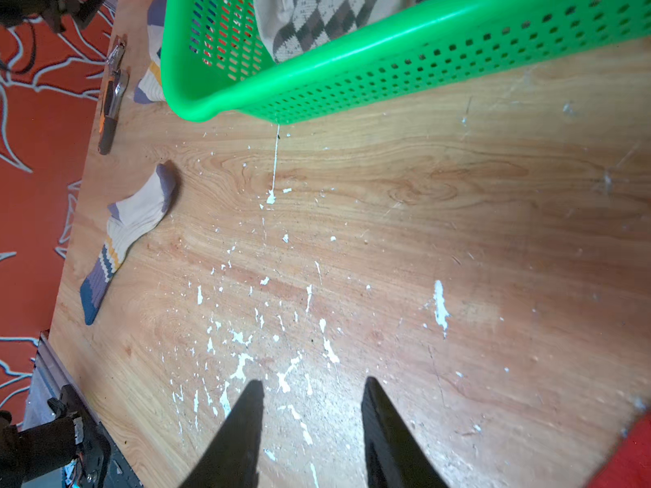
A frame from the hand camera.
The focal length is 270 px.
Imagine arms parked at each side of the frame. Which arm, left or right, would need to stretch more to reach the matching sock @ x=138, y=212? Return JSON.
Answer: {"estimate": "right"}
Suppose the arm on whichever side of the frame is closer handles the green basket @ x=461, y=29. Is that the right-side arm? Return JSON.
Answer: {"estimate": "yes"}
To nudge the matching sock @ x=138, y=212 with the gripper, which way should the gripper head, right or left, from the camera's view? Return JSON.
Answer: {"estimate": "left"}
